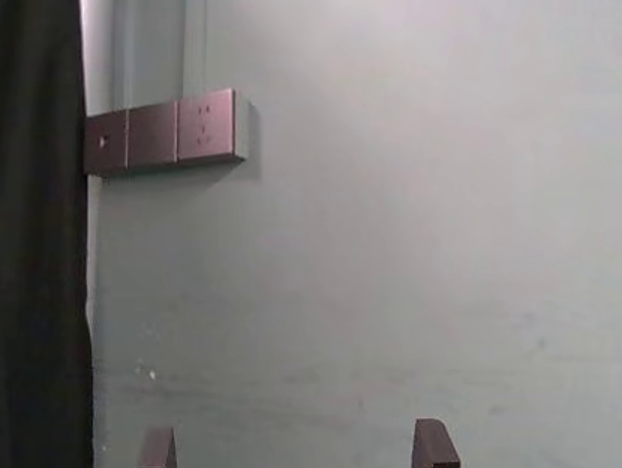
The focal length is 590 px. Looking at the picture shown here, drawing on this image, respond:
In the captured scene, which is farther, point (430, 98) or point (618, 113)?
point (430, 98)

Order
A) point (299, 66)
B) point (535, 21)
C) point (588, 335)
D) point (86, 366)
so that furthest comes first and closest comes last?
point (86, 366), point (299, 66), point (535, 21), point (588, 335)

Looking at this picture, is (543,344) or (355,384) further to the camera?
(355,384)

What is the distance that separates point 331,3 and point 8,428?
71.2cm

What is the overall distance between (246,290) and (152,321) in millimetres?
161

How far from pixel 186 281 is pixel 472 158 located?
0.402m

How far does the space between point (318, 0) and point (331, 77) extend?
10.5cm

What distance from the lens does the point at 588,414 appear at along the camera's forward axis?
59.9 cm

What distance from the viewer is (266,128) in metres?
0.768

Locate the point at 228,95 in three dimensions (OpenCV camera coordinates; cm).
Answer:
(-10.7, -17.9, 75.4)

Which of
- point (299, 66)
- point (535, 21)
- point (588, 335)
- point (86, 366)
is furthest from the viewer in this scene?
point (86, 366)

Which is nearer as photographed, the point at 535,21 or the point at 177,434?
the point at 535,21

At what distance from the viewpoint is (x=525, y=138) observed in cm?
64.1

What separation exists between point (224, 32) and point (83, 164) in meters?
0.287

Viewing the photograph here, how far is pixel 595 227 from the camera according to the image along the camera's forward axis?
23.92 inches

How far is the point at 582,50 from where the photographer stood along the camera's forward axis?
0.626m

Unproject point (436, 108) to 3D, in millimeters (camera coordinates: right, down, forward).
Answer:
(141, -142, 681)

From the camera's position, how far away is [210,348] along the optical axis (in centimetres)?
77.8

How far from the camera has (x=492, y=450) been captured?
631 mm

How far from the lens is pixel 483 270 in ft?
2.125

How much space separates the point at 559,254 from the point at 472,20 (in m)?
0.273

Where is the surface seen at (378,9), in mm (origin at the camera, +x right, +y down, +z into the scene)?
(80, -271, 717)

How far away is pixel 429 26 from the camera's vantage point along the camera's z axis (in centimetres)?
69.1
